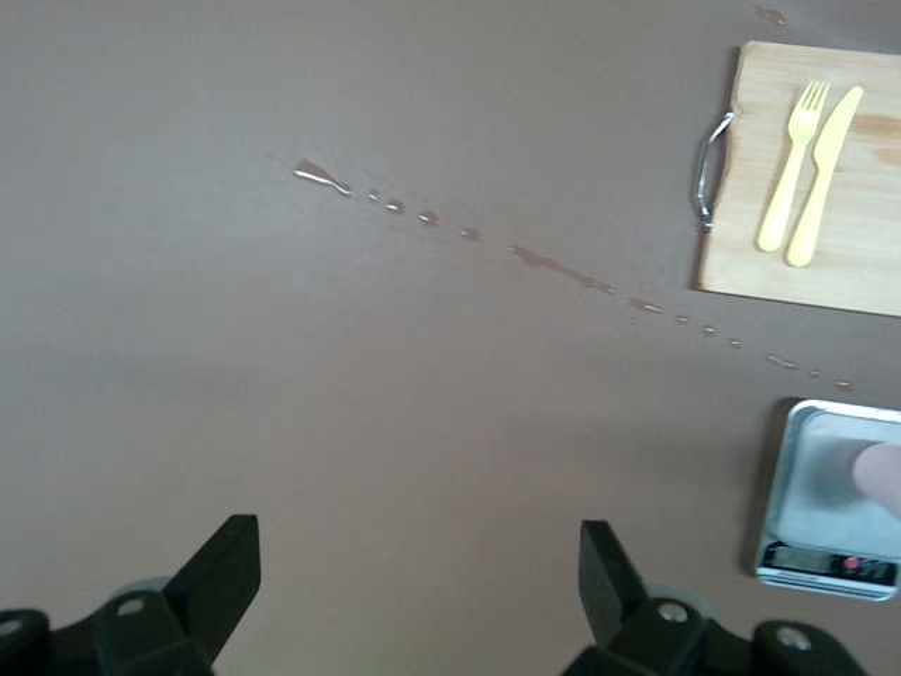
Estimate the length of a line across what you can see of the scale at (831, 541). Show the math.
Real size ≈ 20.2 cm
Opposite edges: (824, 592), (851, 405)
Size in the image = sqrt((851 - 824)^2 + (592 - 405)^2) = 189 px
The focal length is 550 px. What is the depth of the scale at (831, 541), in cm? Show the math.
Distance from the camera = focal length * real size / size in the image = 550 * 20.2 / 189 = 58.8 cm
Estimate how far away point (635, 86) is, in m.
0.540
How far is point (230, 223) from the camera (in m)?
0.584
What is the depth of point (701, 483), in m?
0.587
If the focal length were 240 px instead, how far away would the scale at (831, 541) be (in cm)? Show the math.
Distance from the camera = focal length * real size / size in the image = 240 * 20.2 / 189 = 25.7 cm
